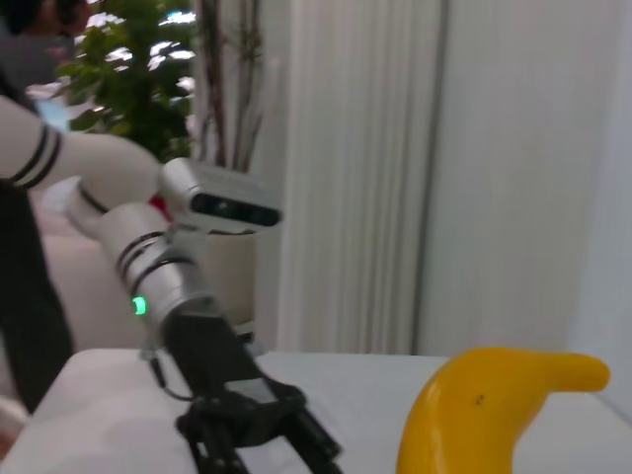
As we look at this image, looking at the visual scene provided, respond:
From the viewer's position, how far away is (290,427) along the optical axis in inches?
13.57

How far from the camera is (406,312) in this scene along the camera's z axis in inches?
77.69

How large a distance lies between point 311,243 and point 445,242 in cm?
47.0

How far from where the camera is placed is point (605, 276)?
692mm

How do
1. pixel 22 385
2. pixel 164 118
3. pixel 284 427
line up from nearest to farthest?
pixel 284 427, pixel 22 385, pixel 164 118

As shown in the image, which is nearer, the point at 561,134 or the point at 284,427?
the point at 284,427

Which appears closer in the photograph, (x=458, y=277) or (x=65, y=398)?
(x=65, y=398)

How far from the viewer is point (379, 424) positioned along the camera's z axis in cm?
58.7

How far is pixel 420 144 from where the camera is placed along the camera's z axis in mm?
1823

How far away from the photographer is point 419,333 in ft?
6.44

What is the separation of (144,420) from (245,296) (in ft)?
6.69

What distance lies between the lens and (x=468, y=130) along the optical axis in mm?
1574

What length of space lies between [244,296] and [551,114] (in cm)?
172.3

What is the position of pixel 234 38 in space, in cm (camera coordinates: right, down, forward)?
(-45.3, -103.8, 311.5)

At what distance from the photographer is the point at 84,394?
606mm

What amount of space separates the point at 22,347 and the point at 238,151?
209.9 centimetres

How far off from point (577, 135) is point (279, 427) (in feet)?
2.89

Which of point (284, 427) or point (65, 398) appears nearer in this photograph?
point (284, 427)

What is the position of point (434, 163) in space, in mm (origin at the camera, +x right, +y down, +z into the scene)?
(350, -232, 1854)

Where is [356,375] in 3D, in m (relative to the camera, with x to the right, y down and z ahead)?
(0.040, 0.158, 0.689)

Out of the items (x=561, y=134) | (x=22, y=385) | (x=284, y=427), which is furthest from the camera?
(x=22, y=385)

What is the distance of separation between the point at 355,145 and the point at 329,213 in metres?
0.24

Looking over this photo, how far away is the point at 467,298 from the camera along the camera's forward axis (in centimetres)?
152.0
